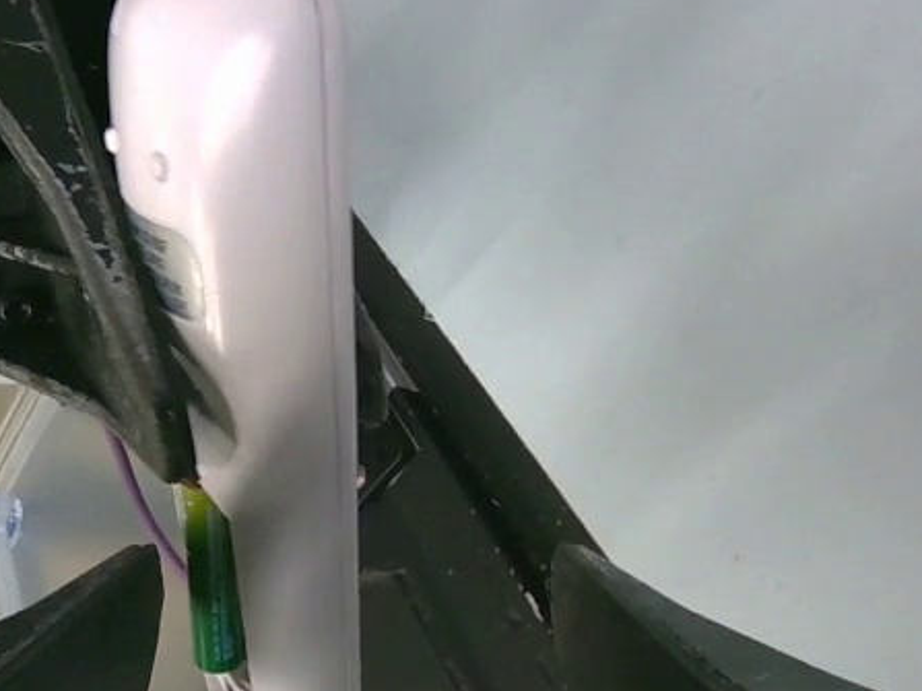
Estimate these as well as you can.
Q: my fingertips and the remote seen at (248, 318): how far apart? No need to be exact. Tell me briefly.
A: The Euclidean distance from the gripper fingertips to the remote seen at (248, 318) is 6 centimetres.
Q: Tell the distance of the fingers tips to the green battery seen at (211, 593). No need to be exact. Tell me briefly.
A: The distance separating the green battery seen at (211, 593) from the fingertips is 3 centimetres.
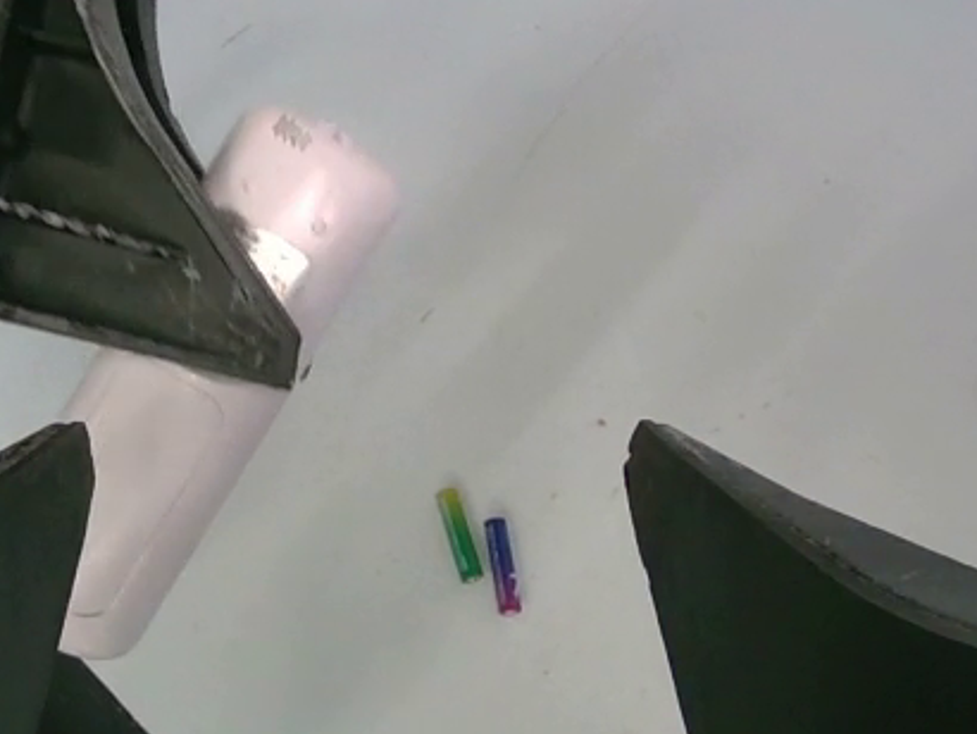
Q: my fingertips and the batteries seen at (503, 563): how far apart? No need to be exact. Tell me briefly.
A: The Euclidean distance from the gripper fingertips to the batteries seen at (503, 563) is 29 centimetres.
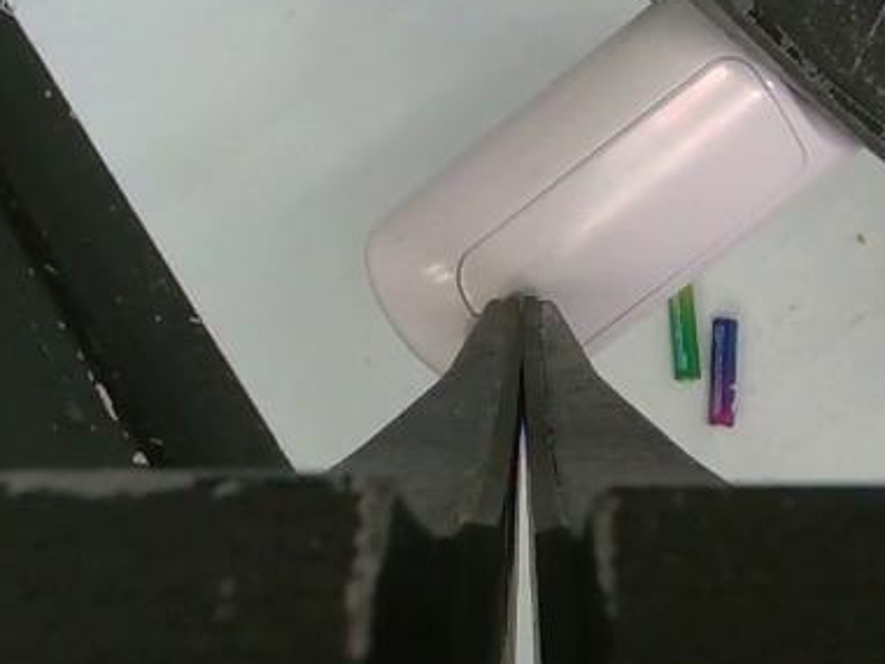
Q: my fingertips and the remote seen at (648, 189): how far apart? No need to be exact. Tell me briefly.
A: The Euclidean distance from the gripper fingertips to the remote seen at (648, 189) is 3 centimetres.
